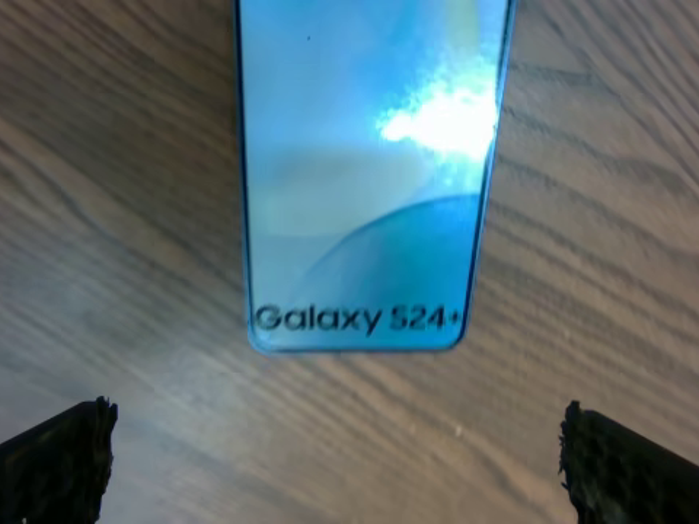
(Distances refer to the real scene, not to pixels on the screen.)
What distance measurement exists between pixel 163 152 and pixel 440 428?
148 millimetres

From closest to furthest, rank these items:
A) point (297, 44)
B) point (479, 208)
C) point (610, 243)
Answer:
point (297, 44) < point (479, 208) < point (610, 243)

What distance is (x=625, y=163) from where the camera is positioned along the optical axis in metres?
0.158

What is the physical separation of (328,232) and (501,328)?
0.079 meters

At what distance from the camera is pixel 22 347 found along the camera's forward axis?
0.168 metres

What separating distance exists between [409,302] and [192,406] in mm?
95

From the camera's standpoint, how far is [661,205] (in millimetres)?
165

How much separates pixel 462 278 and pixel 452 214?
0.023 meters

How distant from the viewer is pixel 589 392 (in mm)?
194

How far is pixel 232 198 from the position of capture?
0.152 meters

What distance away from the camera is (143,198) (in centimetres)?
15.0

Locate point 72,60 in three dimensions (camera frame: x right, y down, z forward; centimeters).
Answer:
(-7.9, -5.8, 13.3)

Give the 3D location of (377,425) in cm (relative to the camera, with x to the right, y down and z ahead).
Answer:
(1.1, 6.7, 19.2)

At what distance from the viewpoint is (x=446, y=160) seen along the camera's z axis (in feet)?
0.465

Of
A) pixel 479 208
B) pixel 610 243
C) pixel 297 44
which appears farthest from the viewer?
pixel 610 243

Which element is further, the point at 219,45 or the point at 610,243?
the point at 610,243

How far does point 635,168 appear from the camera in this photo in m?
0.159

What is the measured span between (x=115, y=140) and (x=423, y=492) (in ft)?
0.608

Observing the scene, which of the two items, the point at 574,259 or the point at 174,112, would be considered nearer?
the point at 174,112

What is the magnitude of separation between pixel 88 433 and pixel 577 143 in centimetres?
15.7

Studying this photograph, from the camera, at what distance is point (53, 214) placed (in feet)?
0.490

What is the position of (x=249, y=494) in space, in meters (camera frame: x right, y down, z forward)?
(-0.043, 0.100, 0.202)
